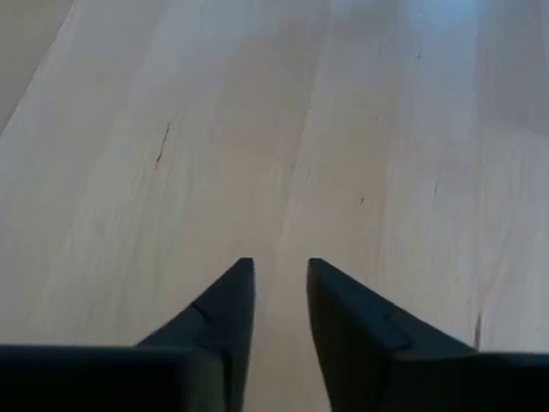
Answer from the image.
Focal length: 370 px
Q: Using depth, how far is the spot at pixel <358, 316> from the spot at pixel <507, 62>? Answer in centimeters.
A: 23.7cm
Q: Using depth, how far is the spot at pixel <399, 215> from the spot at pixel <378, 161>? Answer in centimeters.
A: 3.0cm
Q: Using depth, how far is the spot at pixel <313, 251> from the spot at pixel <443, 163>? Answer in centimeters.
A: 8.9cm
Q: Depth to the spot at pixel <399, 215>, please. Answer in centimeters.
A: 18.8cm
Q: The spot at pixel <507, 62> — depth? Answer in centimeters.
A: 23.9cm
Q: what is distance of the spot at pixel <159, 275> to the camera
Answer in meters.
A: 0.157m
